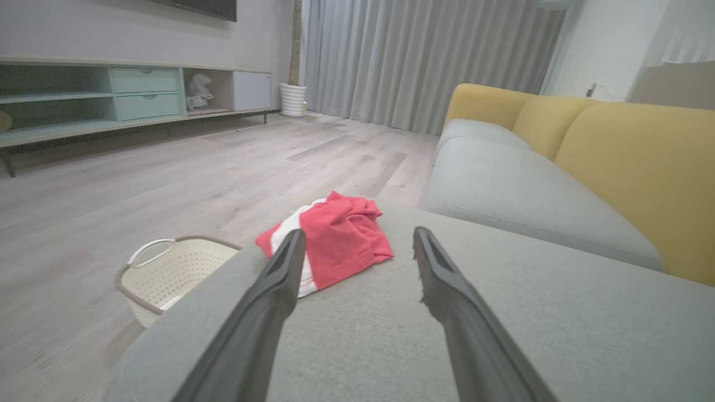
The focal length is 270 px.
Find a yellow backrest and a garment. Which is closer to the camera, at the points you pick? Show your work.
Yellow backrest: pixel (637, 151), depth ~ 85.2 cm
Garment: pixel (346, 240), depth ~ 32.4 cm
Compare the depths: 32.4 < 85.2
Answer: garment
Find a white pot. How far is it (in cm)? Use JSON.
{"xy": [291, 91], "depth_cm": 327.7}
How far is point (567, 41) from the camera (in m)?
2.580
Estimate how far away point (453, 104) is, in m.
2.774
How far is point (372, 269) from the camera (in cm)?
34.4
